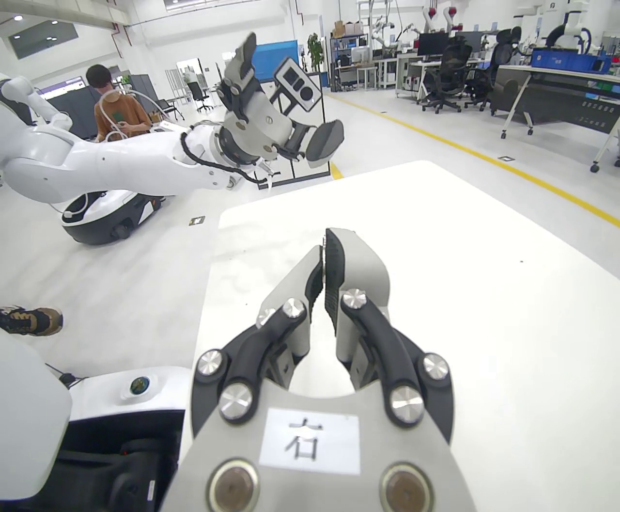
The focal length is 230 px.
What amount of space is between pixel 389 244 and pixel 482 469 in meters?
0.307

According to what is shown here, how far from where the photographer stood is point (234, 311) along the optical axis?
0.361 meters

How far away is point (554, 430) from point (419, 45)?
5.946 meters

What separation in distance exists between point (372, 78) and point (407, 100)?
4.295 feet

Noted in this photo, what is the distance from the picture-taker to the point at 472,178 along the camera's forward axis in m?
2.030

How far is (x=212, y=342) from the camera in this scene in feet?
1.060

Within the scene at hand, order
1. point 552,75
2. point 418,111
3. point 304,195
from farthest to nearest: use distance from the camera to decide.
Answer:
point 418,111 → point 552,75 → point 304,195

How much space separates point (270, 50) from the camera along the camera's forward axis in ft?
5.245

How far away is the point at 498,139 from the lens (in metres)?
2.605

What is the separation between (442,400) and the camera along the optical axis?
0.063 m

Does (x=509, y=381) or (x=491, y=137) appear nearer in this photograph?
(x=509, y=381)

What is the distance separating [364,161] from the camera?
273.5cm

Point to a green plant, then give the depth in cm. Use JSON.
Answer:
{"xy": [314, 48], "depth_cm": 497.2}

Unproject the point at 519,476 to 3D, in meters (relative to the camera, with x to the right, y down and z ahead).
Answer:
(0.169, 0.194, 0.164)

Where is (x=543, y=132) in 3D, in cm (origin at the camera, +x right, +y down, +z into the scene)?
(274.1, -134.5, 259.5)

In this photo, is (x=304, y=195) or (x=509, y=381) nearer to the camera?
(x=509, y=381)

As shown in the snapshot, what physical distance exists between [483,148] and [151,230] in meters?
3.523

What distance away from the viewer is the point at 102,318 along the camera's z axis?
129.3 centimetres
